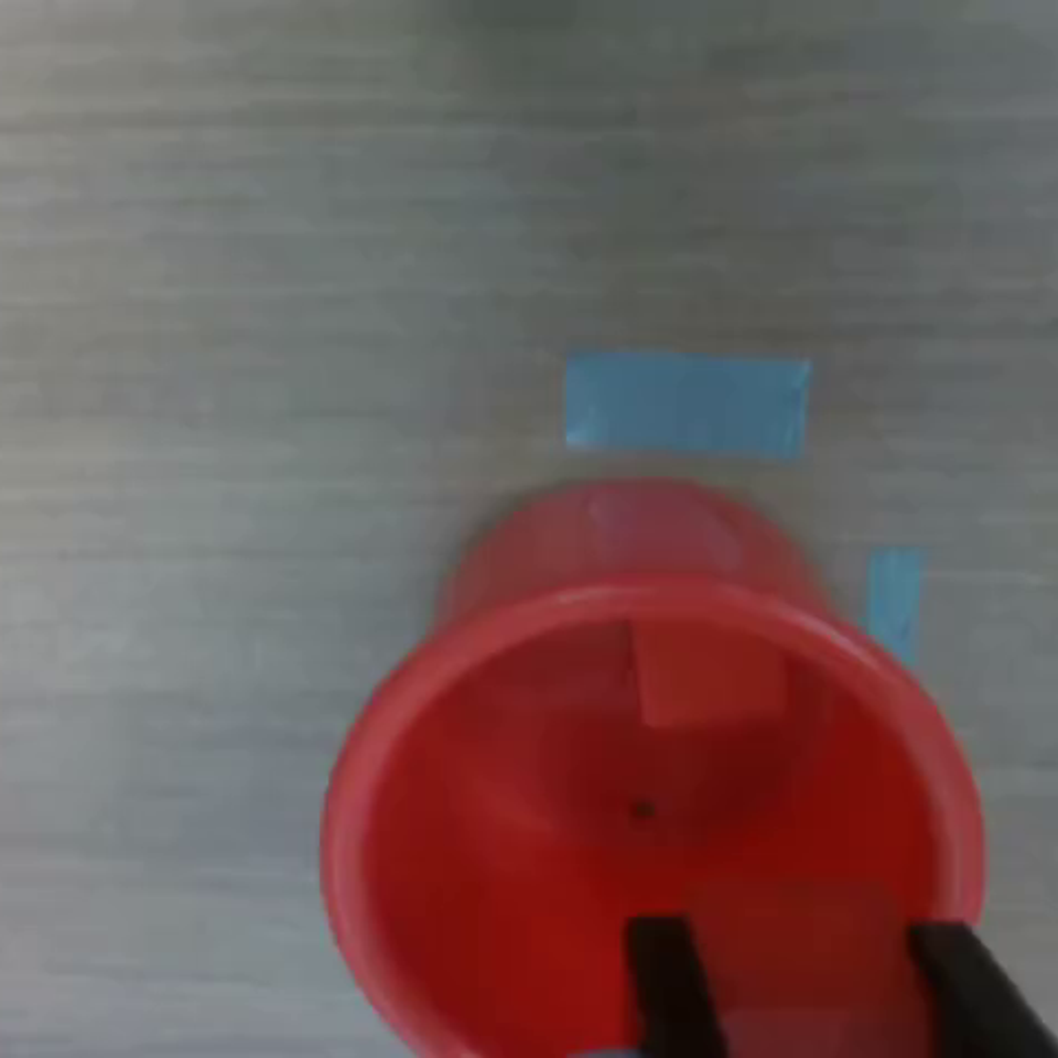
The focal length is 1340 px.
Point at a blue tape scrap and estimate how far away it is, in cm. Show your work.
Position in the image: (631, 402)
Opposite edges: (564, 398), (806, 409)
Size in pixels = √((806 - 564)² + (409 - 398)²) = 242 px
Actual size ≈ 4.4 cm
Depth = focal length · actual size / size in pixels = 1340 · 4.4 / 242 = 24.4 cm
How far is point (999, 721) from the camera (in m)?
0.266
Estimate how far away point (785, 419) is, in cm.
24.6
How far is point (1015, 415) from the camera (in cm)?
24.4
